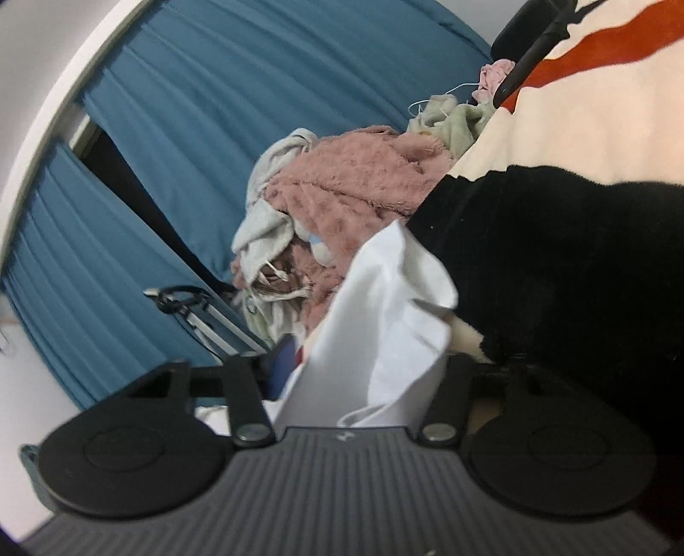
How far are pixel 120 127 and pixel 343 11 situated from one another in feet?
4.115

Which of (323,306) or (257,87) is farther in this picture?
(257,87)

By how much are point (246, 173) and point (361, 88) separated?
587 mm

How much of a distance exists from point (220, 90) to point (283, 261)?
3.094 feet

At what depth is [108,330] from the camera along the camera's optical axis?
1.424 meters

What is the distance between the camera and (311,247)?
0.816 meters

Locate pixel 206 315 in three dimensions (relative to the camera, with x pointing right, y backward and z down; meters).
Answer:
(-0.569, -1.179, 0.203)

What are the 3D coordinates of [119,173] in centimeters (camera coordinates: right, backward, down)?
(-124.9, -135.5, -50.3)

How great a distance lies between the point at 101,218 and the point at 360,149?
1.499m

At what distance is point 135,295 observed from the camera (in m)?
1.397

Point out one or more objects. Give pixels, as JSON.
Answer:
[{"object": "black blanket", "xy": [556, 266]}, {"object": "white sleeve fabric", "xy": [384, 316]}]

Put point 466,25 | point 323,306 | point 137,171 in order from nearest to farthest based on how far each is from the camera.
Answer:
1. point 323,306
2. point 466,25
3. point 137,171

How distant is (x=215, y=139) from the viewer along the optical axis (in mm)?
1229

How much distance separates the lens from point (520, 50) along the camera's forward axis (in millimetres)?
891

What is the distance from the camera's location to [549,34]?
1.688ft

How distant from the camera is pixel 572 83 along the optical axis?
0.162 metres

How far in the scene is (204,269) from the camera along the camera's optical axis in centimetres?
136.6
